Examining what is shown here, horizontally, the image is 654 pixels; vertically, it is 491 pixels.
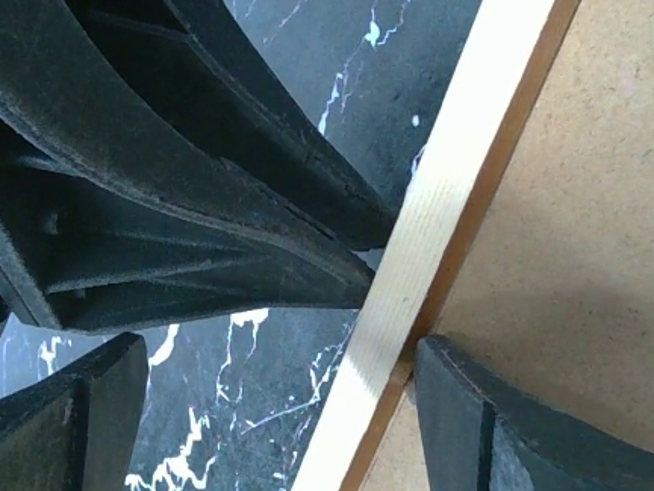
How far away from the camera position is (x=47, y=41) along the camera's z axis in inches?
3.51

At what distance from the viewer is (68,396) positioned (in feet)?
0.330

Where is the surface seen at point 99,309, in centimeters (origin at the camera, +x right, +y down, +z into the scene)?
(-5.4, 1.5, 15.4)

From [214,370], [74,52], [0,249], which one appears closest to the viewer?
[74,52]

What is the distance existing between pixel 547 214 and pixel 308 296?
0.191 ft

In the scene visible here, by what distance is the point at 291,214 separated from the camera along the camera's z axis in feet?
0.451

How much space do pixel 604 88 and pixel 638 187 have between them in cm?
1.9

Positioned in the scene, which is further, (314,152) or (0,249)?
(314,152)

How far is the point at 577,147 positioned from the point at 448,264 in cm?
3.6

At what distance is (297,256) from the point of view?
14.1 cm

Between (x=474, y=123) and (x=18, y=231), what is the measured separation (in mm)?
88

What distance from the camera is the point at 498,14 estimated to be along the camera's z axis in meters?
0.125

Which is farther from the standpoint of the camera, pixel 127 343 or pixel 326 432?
pixel 326 432

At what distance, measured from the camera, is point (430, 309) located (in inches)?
5.81

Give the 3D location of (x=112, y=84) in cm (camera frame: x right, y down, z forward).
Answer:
(-3.4, -2.5, 10.3)

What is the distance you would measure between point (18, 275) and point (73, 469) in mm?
44

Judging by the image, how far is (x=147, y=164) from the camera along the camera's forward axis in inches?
4.28

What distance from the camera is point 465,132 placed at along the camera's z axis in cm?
13.3

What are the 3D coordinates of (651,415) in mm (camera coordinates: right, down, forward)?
(58, 30, 117)

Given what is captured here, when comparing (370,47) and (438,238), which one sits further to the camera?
(370,47)

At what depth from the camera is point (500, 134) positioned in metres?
0.129

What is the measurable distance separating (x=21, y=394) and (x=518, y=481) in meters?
0.076

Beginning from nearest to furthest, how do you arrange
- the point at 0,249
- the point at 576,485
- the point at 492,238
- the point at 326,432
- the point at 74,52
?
the point at 576,485, the point at 74,52, the point at 0,249, the point at 492,238, the point at 326,432
